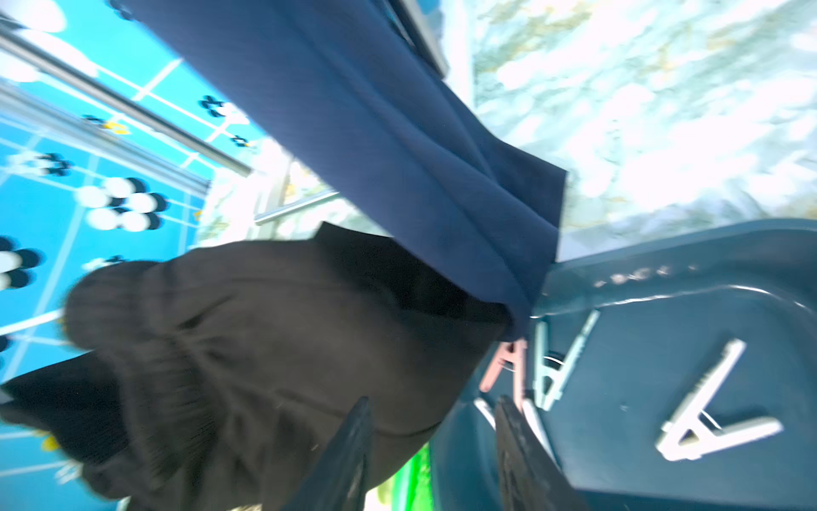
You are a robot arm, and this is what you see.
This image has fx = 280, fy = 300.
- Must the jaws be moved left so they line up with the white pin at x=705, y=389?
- No.
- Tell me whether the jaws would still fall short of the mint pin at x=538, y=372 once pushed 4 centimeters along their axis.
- Yes.
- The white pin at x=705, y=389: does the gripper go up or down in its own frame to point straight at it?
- Down.
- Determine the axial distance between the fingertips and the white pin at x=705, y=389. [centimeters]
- 6.0 centimeters.
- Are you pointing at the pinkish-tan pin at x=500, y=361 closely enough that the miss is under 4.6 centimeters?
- No.
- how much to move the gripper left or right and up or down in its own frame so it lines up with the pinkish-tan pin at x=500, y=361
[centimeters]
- Right: 6.1 centimeters, then down: 9.3 centimeters.
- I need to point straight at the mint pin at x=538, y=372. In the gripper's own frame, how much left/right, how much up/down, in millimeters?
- Right: 86 millimeters, then down: 88 millimeters.
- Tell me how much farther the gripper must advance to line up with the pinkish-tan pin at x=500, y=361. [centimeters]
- 10.9 centimeters.
